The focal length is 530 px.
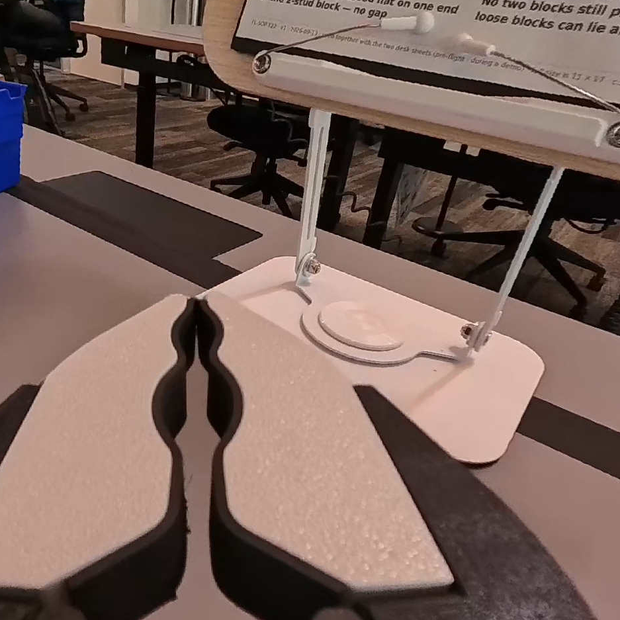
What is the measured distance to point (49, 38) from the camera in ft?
10.758

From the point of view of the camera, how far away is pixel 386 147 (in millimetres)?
1731

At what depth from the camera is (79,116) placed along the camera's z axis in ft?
12.768

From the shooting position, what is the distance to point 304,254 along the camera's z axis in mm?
436

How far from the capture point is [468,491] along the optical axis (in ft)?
0.266

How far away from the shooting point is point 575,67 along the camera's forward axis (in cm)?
28.1
